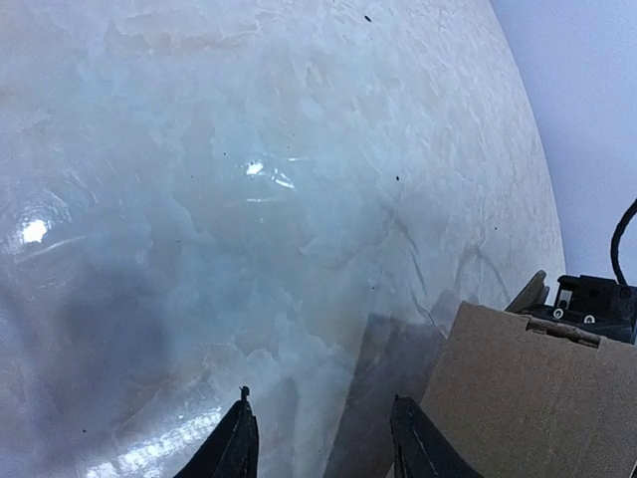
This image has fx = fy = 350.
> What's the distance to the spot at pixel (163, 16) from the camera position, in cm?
Roughly 13.2 cm.
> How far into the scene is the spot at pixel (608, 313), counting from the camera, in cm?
Maybe 15.2 cm.
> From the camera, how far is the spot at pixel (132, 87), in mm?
The camera is 123 mm from the spot at pixel (132, 87).
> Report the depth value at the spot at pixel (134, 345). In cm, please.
Estimated at 11.5 cm.
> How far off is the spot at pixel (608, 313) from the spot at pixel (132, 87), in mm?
I get 268 mm.
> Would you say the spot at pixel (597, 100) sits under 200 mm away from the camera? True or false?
False
